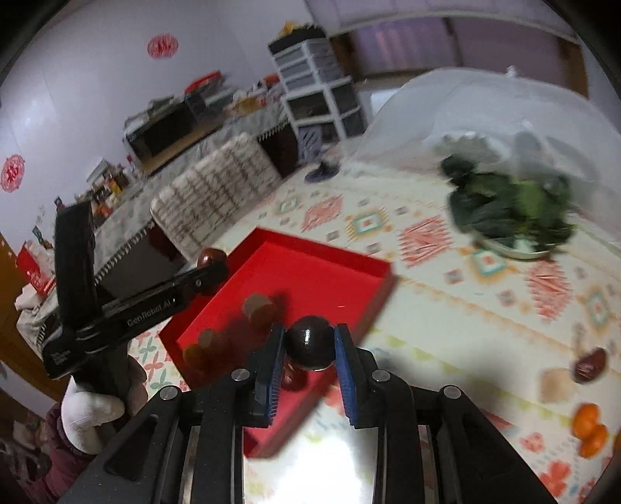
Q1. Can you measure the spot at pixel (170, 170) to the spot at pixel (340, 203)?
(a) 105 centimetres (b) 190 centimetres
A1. a

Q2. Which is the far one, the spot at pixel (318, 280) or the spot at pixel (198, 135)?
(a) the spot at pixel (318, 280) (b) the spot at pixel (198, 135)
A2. b

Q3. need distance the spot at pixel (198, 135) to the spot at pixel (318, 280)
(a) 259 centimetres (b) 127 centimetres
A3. b

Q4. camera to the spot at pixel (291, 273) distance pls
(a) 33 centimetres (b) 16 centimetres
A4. a

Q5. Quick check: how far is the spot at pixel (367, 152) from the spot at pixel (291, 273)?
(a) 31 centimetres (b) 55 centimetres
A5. a

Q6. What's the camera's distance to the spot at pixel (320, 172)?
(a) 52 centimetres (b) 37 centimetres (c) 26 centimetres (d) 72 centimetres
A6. a

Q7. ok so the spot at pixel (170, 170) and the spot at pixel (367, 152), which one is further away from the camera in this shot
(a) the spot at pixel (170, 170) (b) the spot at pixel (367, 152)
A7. a

